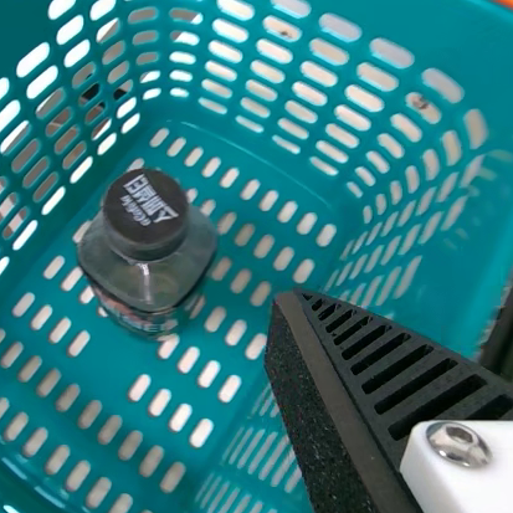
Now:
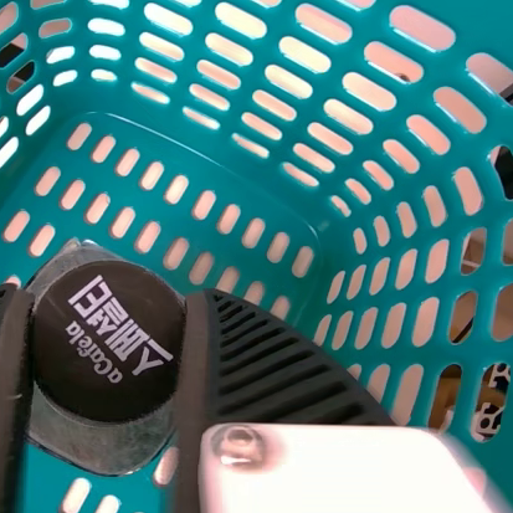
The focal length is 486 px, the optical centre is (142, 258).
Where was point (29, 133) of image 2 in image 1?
[123, 132]
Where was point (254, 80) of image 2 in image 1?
[285, 93]
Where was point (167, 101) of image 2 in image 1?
[224, 111]
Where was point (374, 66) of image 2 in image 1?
[365, 80]
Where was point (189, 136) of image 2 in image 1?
[241, 138]
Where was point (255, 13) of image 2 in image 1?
[283, 45]
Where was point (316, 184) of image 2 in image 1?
[335, 173]
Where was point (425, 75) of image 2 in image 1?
[399, 84]
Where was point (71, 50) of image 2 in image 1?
[157, 73]
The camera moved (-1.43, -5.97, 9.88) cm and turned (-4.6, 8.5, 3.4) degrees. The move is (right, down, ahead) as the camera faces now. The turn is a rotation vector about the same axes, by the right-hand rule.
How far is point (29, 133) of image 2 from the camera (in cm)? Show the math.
Same point in image 1: (123, 132)
Lens distortion: small
Corrected for the turn = (123, 132) rotated by (4.6, -8.5, -3.4) degrees = (39, 90)
Shift in y = 90 − 133 = -43 px
Pixels from centre = 90 − 258 = -168 px
Depth = (focal length × move down − pixels from centre × move ahead) / shift = (486 × (-5.97) − (-168) × 9.88) / (-43) = (-2901.42 − (-1659.84)) / (-43) = -1241.58 / (-43) = 28.9 cm
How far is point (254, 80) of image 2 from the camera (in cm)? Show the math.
Same point in image 1: (285, 93)
Lens distortion: small
Corrected for the turn = (285, 93) rotated by (4.6, -8.5, -3.4) degrees = (202, 48)
Shift in x = 202 − 254 = -52 px
Pixels from centre = 202 − 142 = 60 px
Depth = (focal length × move right − pixels from centre × move ahead) / shift = (486 × (-1.43) − 60 × 9.88) / (-52) = (-694.98 − 592.8) / (-52) = -1287.78 / (-52) = 24.8 cm
